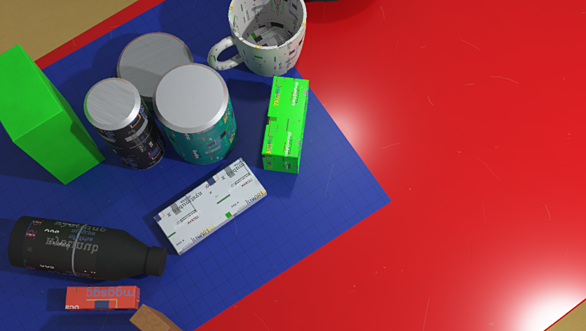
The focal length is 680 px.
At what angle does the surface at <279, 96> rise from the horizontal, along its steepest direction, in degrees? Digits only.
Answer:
0
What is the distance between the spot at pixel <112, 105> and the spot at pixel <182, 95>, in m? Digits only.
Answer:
0.068
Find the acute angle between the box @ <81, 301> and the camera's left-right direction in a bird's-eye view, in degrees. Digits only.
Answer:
1
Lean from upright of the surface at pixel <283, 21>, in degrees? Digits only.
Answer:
8
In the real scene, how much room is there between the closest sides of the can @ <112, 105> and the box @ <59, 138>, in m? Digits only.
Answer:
0.016
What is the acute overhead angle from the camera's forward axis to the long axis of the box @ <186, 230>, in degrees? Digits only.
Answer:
55
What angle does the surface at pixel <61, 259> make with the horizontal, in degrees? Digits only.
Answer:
35
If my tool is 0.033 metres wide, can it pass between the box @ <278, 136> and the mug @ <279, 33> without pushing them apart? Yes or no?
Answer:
no
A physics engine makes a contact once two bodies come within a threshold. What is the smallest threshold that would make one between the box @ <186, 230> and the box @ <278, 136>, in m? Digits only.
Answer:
0.014
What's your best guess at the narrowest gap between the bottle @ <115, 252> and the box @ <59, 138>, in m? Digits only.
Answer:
0.045
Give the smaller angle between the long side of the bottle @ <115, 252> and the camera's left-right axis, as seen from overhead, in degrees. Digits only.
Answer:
8
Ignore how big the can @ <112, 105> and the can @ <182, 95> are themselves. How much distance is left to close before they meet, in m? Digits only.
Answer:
0.007
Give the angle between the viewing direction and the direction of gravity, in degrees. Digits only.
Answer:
17
